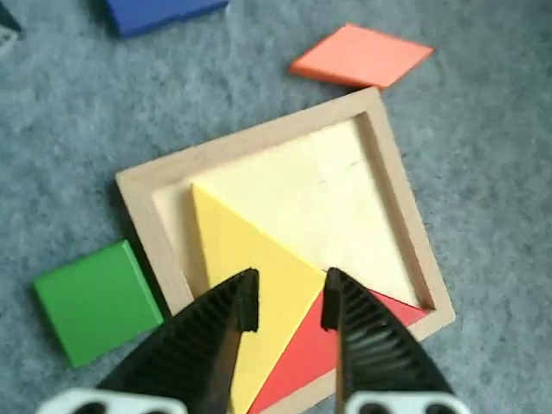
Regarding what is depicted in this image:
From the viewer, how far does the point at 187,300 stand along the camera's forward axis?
15.7 centimetres

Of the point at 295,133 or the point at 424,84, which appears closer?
the point at 295,133

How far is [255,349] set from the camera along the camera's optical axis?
0.522 feet

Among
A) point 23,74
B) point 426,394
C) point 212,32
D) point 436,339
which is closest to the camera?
point 426,394

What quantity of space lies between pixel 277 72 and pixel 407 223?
0.094 m

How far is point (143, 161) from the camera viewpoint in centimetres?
16.2

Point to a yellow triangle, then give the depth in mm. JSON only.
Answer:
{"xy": [234, 250], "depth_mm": 158}

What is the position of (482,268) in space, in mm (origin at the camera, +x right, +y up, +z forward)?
(112, -33, 211)

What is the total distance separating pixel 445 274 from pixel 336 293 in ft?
0.388

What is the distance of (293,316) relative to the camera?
160 mm

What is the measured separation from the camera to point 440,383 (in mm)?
78

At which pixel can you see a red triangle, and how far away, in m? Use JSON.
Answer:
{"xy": [302, 354], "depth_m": 0.168}

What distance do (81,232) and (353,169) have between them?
0.120 metres

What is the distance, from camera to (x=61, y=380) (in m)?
0.150

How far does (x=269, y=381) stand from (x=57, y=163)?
0.121 metres

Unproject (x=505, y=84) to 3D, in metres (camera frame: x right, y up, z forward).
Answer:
(0.131, 0.070, 0.220)

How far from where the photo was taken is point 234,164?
168mm

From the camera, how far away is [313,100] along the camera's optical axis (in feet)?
0.603
